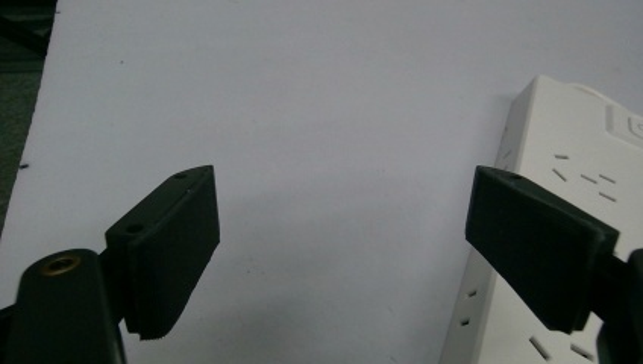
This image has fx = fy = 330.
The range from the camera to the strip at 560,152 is 17cm.
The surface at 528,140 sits 17cm from the camera.
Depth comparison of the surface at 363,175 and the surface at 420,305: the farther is the surface at 363,175.
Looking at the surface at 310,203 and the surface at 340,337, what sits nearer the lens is the surface at 340,337.
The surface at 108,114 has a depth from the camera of 17cm.
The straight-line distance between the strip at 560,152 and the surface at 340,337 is 15cm.
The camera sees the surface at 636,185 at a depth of 16cm.
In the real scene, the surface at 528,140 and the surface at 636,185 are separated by 6cm, point to point.
